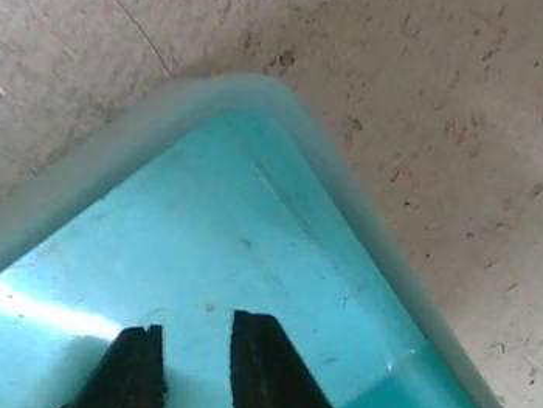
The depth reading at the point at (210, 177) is 13.2 centimeters.
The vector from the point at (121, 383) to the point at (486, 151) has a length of 10.8 centimeters.
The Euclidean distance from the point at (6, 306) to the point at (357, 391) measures 8.8 centimeters.
